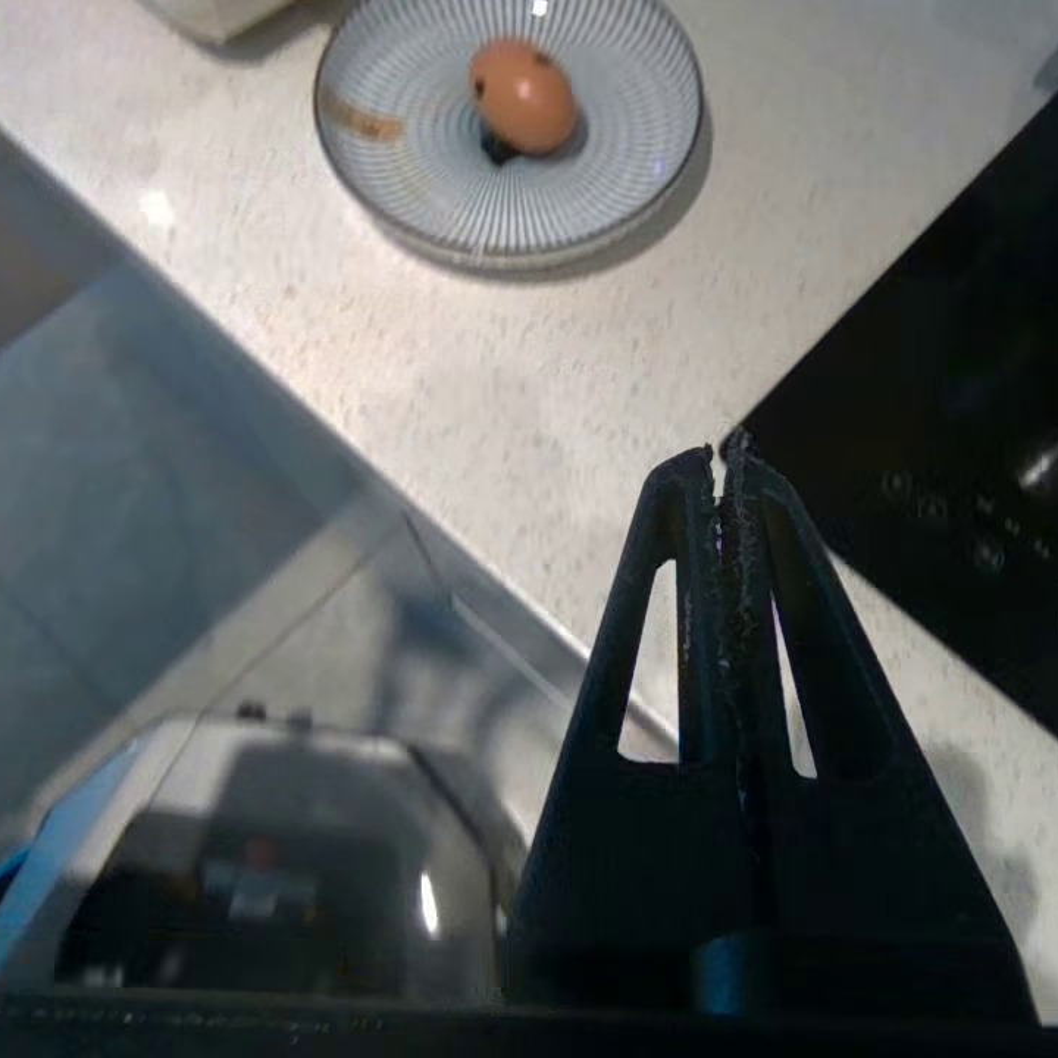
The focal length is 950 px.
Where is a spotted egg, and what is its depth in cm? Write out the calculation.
Location: (520, 94)
Edge pixels: (478, 113), (570, 82)
Size in the image = √((570 − 478)² + (113 − 82)²) = 97 px
Real size ≈ 4.4 cm
Distance from the camera = focal length × real size ÷ size in the image = 950 × 4.4 ÷ 97 = 43.1 cm
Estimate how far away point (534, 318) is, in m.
0.438
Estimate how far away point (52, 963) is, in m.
0.816
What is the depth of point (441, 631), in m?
1.237
